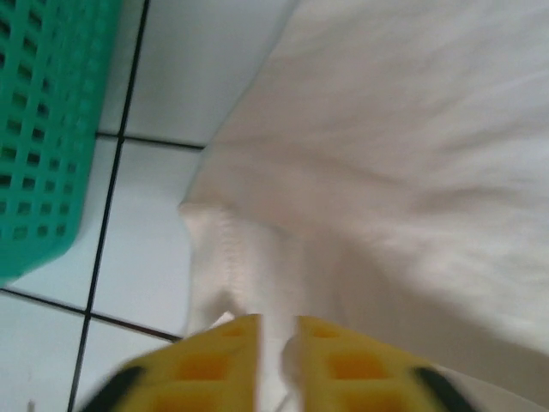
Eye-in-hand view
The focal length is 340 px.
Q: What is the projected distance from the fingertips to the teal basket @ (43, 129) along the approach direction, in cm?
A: About 8 cm.
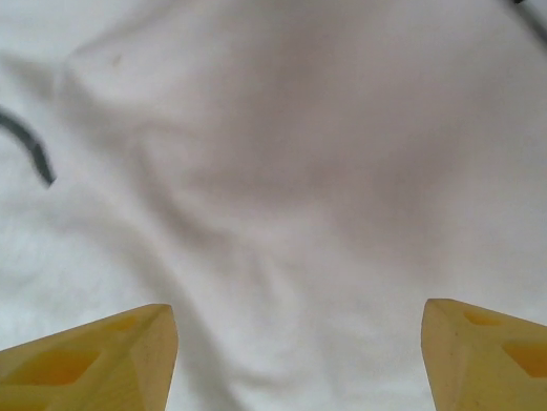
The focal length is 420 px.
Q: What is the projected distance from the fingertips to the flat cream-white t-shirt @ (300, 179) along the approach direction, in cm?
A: About 7 cm.
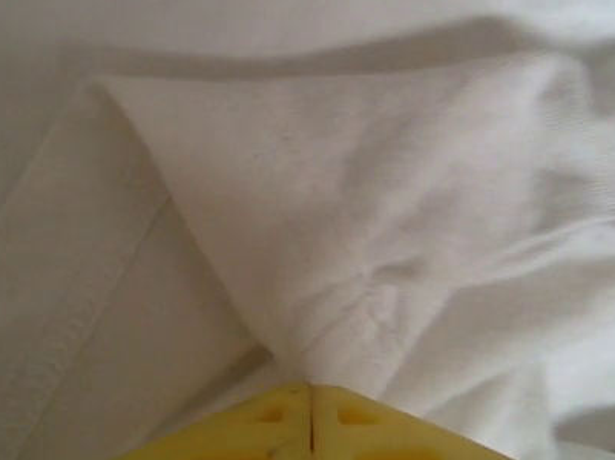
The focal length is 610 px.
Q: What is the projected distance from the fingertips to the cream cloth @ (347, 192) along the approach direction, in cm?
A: About 3 cm.
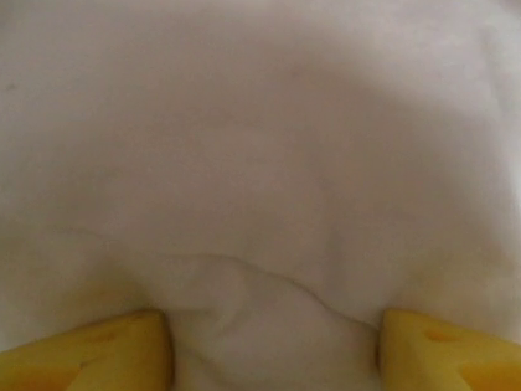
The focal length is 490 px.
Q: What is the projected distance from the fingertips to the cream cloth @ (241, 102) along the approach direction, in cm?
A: About 2 cm.
